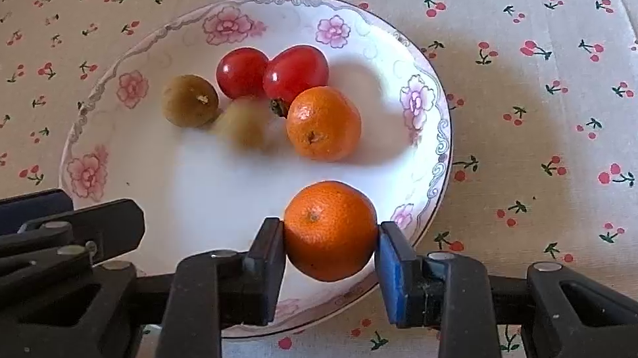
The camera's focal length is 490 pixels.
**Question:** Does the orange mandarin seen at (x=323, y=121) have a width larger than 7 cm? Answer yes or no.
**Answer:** No.

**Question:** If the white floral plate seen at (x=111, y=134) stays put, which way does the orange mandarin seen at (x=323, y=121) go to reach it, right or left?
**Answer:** left

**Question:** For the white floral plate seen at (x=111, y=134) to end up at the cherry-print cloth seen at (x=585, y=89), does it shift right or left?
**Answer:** right

